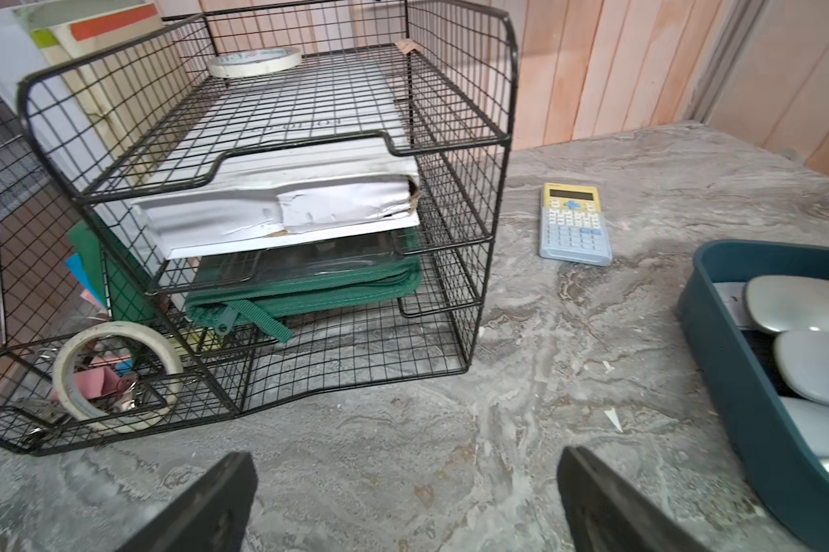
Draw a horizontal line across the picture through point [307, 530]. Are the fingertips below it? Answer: Nope.
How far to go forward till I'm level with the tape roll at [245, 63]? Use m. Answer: Something like 0.277 m.
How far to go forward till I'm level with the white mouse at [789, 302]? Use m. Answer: Something like 0.175 m.
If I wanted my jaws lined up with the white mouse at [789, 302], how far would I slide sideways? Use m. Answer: Estimate: 0.327 m to the right.
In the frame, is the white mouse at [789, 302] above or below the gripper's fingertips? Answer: In the frame, the white mouse at [789, 302] is above the gripper's fingertips.
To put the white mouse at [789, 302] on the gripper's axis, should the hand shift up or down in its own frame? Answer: Move down.
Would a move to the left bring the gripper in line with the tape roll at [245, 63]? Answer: yep
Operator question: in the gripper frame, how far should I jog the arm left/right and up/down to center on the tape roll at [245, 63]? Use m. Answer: It's 0.144 m to the left and 0.115 m up.
